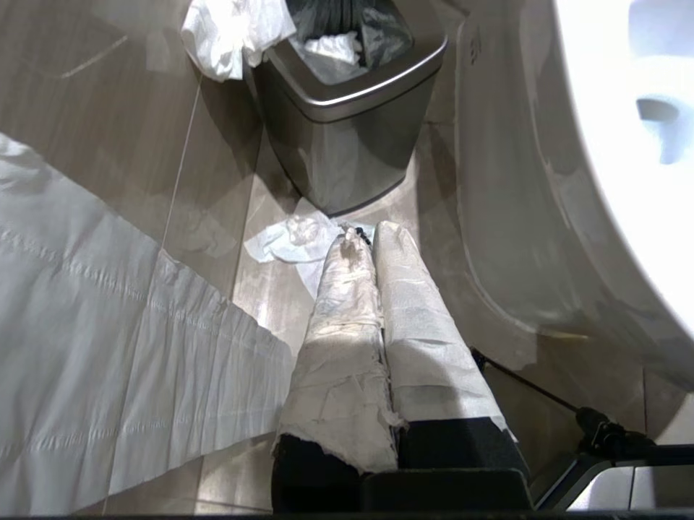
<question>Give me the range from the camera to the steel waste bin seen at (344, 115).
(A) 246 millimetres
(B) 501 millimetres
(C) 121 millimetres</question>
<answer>(B)</answer>
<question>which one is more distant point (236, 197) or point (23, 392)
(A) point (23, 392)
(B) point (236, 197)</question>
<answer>(B)</answer>
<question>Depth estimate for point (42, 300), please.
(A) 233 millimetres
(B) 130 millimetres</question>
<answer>(B)</answer>
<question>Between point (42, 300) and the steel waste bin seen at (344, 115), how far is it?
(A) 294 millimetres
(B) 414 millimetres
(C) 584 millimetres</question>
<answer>(B)</answer>
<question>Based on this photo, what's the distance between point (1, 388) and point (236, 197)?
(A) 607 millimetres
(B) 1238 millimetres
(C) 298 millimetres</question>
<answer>(A)</answer>
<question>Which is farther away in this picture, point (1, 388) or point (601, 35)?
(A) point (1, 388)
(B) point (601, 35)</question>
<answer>(B)</answer>
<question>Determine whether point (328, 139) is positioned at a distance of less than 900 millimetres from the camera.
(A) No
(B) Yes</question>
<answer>(B)</answer>
